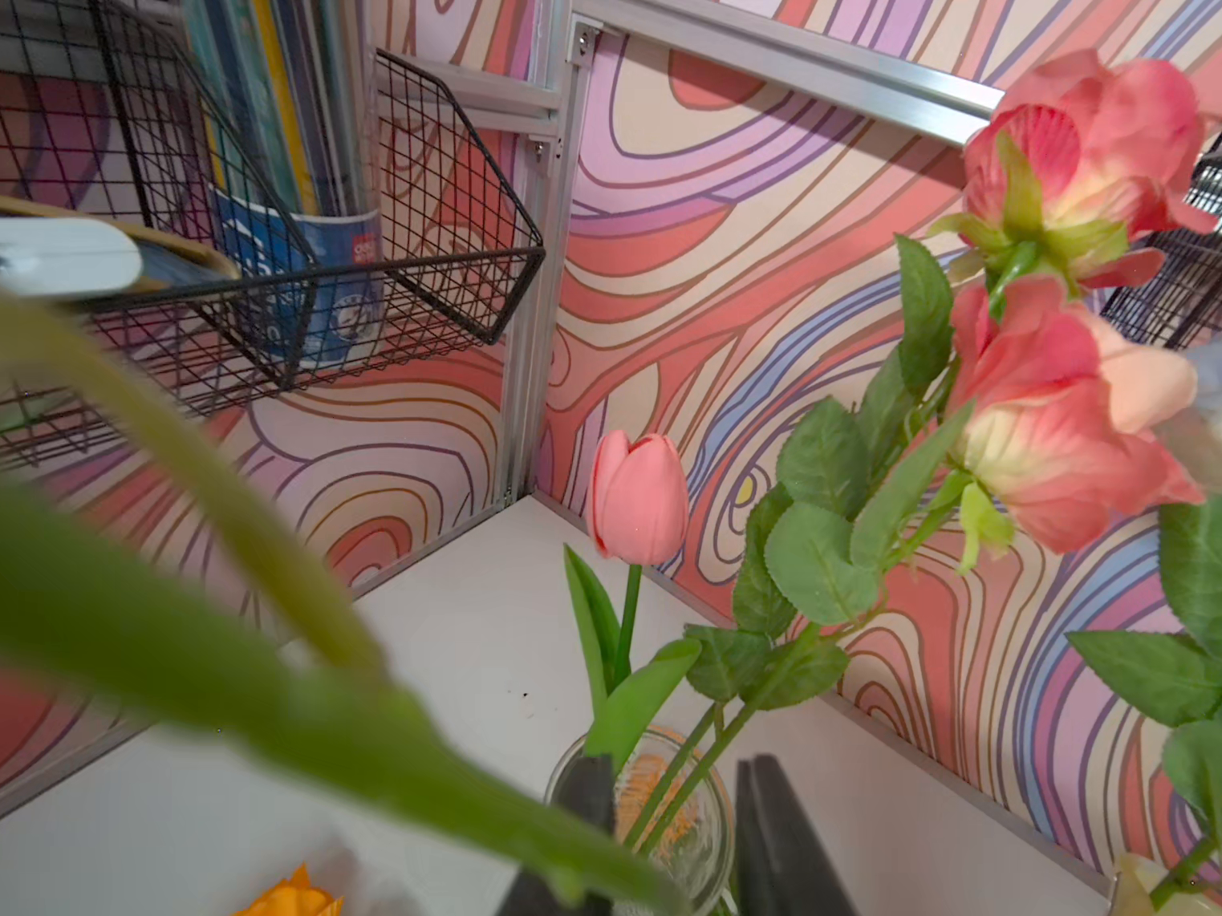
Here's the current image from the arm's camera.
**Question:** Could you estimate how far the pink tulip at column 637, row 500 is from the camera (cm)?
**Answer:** Looks like 18.8 cm.

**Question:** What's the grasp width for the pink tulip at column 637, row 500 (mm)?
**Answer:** Around 36 mm, I'd say.

